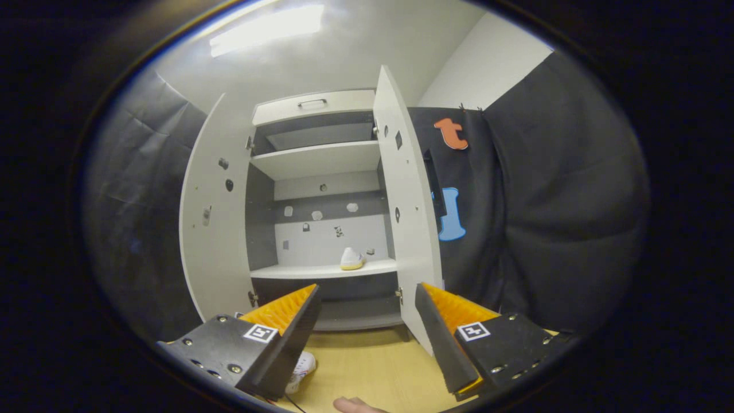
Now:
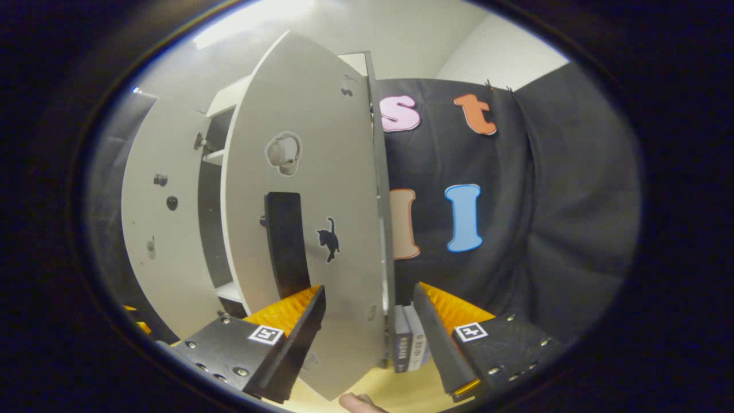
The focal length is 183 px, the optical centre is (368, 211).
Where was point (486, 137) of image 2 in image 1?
[460, 151]
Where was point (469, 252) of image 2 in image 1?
[457, 240]
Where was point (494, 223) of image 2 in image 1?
[473, 216]
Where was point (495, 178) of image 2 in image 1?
[470, 182]
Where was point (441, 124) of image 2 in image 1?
[425, 144]
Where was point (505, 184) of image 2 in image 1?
[479, 186]
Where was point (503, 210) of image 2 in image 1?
[479, 205]
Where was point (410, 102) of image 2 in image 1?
hidden
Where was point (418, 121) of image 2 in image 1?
hidden
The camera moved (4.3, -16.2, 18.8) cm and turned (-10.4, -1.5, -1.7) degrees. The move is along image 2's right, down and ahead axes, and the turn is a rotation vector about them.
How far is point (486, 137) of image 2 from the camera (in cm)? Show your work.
Same point in image 1: (460, 151)
Lens distortion: too large to triangulate
Estimated depth ≈ 63.8 cm
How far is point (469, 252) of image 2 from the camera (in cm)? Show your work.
Same point in image 1: (457, 240)
Lens distortion: too large to triangulate
Estimated depth ≈ 67.0 cm
